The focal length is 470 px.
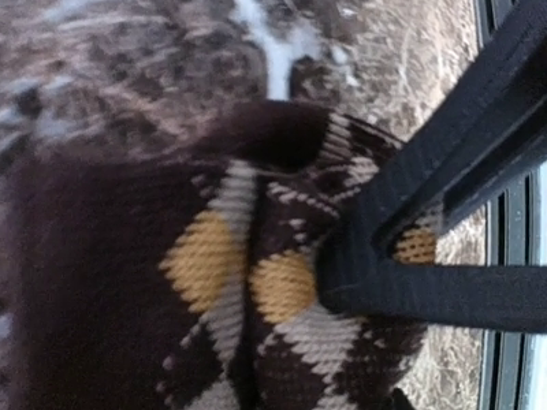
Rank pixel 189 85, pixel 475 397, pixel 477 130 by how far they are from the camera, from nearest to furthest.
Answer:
1. pixel 477 130
2. pixel 189 85
3. pixel 475 397

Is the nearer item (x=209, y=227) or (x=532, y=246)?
(x=209, y=227)

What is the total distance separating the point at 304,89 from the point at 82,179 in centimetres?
5.6

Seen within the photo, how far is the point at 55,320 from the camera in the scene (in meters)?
0.075

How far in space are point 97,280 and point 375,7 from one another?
0.103 m

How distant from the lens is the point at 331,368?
0.257 ft

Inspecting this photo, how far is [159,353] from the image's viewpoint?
8.2 centimetres

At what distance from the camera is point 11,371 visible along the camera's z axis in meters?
0.070

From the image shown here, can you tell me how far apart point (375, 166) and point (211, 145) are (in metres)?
0.035

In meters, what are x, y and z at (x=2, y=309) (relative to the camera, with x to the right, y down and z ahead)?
(-0.046, 0.018, 0.070)

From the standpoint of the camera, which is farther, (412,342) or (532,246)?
(532,246)

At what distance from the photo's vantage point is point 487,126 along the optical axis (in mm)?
69

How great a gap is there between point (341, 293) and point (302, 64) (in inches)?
2.17

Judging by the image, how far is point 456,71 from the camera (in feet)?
0.498

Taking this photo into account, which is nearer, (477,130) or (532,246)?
(477,130)

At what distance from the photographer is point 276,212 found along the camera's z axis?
0.086m

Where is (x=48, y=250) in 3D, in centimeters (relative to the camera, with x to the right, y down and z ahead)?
(-3.9, 0.8, 7.5)

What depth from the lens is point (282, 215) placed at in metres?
0.086

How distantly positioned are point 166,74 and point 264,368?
5.8 cm

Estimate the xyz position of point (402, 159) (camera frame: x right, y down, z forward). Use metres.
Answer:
(0.022, -0.008, 0.079)

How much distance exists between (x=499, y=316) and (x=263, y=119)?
0.061 meters

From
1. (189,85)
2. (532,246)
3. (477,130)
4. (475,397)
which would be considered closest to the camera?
(477,130)

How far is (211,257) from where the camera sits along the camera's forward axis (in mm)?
83
